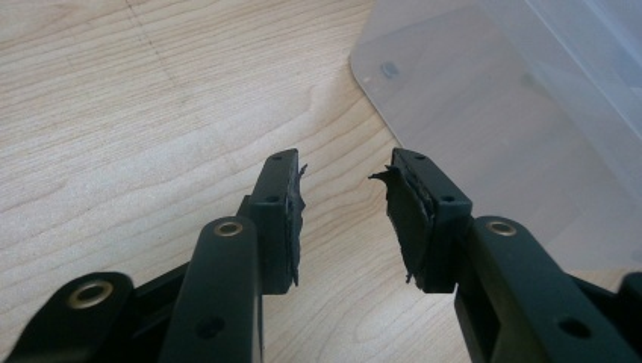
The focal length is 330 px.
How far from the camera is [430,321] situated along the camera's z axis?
17.0 centimetres

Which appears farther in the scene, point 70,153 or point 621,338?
point 70,153

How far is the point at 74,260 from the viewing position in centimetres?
14.0

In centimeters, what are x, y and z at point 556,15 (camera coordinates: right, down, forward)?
(7.4, -5.2, 10.2)

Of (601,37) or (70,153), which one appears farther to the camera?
(70,153)

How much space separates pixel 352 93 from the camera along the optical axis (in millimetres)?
205

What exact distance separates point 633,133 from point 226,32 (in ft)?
0.642

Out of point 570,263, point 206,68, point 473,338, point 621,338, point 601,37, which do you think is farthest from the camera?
point 206,68

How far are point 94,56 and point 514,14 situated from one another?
0.195m

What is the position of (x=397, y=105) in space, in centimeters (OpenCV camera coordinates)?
(4.3, -4.4, 18.7)

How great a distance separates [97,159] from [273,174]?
0.112 m

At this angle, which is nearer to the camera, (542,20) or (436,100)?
(542,20)

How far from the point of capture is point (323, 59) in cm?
20.8

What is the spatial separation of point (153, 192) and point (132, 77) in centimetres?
6.6

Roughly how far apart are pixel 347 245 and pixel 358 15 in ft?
0.526

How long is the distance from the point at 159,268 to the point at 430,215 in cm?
12.3

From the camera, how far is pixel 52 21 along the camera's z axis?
0.565ft

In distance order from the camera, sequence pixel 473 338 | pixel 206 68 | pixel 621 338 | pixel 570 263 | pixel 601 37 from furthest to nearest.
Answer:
pixel 206 68
pixel 570 263
pixel 601 37
pixel 473 338
pixel 621 338

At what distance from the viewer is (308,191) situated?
0.176 metres

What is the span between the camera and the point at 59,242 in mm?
141

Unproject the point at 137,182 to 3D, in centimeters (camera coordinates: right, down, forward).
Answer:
(-8.8, 0.0, 15.7)

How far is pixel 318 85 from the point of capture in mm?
201

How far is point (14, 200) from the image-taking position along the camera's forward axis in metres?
0.142
